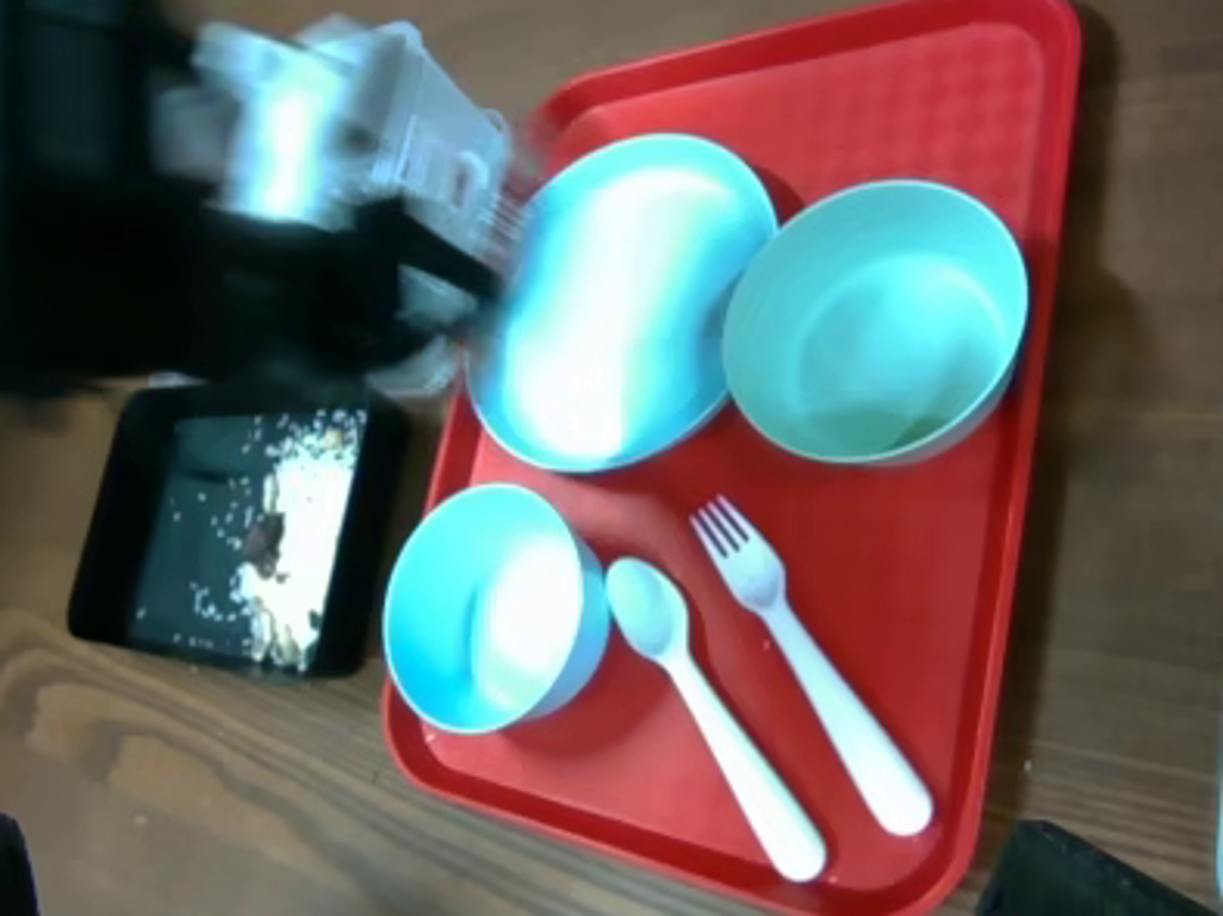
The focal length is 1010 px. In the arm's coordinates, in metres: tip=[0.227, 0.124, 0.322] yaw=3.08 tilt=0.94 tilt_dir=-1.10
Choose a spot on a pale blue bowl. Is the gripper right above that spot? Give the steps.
Pale blue bowl: at (883, 293)
Going straight down, the gripper lands at: (1053, 858)
Error right in the image ≈ -0.030 m
Error up in the image ≈ 0.235 m
Image right, in the arm's axes = (cos(yaw), sin(yaw)) = (cos(3.08), sin(3.08)) = (-0.998, 0.062)
Image up, in the arm's axes = (-sin(yaw), cos(yaw)) = (-0.062, -0.998)
Move = error right × image right + error up × image up = -0.030 × (-0.998, 0.062) + 0.235 × (-0.062, -0.998) = (0.015, -0.236) m
New position = tip + move = (0.227, 0.124) + (0.015, -0.236) = (0.242, -0.112) m
Distance to move = √(0.015² + (-0.236)²) = 0.236 m
Lined up (within 0.02 m)? 0.236 ≥ 0.02, so no
